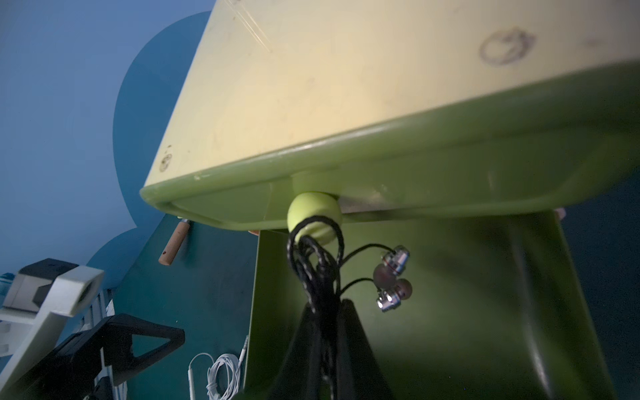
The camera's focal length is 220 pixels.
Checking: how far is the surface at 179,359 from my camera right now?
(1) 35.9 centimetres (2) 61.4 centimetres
(1) 35.9 centimetres
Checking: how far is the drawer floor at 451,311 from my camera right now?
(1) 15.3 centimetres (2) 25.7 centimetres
(1) 15.3 centimetres
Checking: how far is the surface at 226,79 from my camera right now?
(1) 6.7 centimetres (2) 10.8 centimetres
(2) 10.8 centimetres
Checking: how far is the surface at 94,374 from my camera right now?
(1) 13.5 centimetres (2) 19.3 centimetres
(2) 19.3 centimetres
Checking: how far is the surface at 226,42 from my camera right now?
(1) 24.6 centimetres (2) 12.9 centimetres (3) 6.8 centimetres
(2) 12.9 centimetres
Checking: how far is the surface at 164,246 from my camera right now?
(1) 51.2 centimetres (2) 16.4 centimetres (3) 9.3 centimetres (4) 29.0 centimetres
(1) 51.2 centimetres
